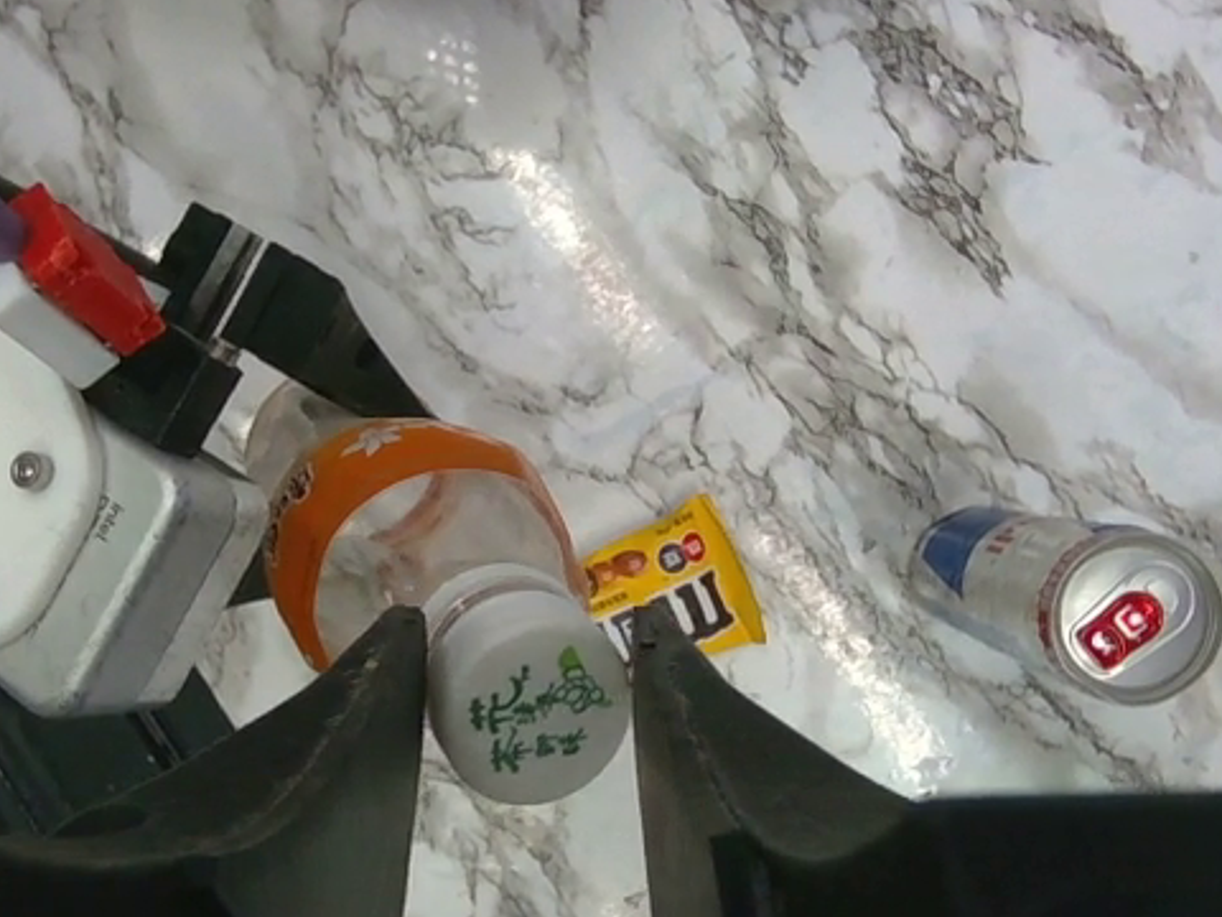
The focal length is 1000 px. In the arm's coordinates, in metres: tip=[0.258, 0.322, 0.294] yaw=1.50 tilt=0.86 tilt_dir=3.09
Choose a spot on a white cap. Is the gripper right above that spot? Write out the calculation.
White cap: at (525, 673)
Going straight down, the gripper lands at: (528, 626)
Gap right in the picture ≈ 0.000 m
Gap up in the picture ≈ -0.005 m
Picture right, in the arm's axes = (cos(yaw), sin(yaw)) = (cos(1.50), sin(1.50)) = (0.071, 0.997)
Picture up, in the arm's axes = (-sin(yaw), cos(yaw)) = (-0.997, 0.071)
Move = gap right · picture right + gap up · picture up = 0.000 · (0.071, 0.997) + (-0.005) · (-0.997, 0.071) = (0.005, 0.000) m
New position = tip + move = (0.258, 0.322) + (0.005, 0.000) = (0.263, 0.322) m
Length of the move = √(0.005² + 0.000²) = 0.005 m
Lined up (within 0.02 m)? 0.005 < 0.02, so yes
